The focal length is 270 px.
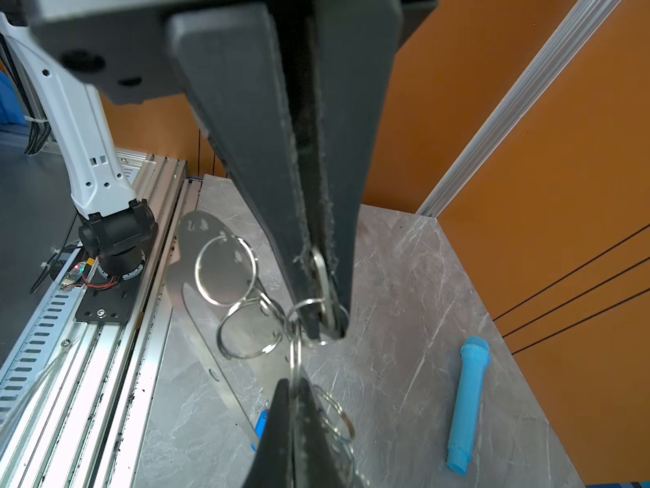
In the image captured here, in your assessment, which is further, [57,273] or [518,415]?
[518,415]

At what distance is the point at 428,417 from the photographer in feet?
1.611

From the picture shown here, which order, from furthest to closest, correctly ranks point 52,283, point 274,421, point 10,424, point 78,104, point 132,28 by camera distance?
point 52,283 > point 10,424 > point 78,104 > point 274,421 > point 132,28

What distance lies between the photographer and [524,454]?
52.1cm

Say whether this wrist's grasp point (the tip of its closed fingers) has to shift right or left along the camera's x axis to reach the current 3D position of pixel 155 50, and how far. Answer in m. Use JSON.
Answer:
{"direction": "left", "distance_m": 0.025}

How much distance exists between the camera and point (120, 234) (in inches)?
13.46

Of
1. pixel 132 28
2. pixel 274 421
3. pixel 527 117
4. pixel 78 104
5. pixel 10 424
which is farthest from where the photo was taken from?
pixel 527 117

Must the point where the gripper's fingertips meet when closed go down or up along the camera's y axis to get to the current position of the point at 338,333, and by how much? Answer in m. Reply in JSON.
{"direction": "up", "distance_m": 0.024}

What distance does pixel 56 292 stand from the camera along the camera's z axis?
373 mm

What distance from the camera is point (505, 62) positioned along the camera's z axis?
0.628 metres

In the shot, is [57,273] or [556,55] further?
[556,55]

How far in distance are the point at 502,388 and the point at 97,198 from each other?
754 mm

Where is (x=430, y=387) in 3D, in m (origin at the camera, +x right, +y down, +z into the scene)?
(0.185, 0.242, 0.528)

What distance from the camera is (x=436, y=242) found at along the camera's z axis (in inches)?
32.45

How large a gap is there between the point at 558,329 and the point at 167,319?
71.9 cm

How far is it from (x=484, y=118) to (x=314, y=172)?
2.639 ft

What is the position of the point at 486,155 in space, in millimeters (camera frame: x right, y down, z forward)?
(413, -216, 764)

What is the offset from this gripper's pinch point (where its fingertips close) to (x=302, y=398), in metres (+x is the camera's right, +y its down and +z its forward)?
(0.006, -0.005, -0.013)

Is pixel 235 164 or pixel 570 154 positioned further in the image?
pixel 570 154

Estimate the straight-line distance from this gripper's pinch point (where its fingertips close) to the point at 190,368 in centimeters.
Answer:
37.1

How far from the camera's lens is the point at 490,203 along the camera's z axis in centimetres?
74.1

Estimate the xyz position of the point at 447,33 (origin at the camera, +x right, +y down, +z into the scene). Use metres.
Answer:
(0.237, -0.390, 0.562)

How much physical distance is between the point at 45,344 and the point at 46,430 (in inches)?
4.07

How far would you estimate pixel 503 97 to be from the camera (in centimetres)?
68.5

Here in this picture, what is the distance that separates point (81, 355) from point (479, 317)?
2.540ft

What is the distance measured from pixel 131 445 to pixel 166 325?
0.490ft

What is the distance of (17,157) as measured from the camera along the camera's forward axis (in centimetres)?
47.6
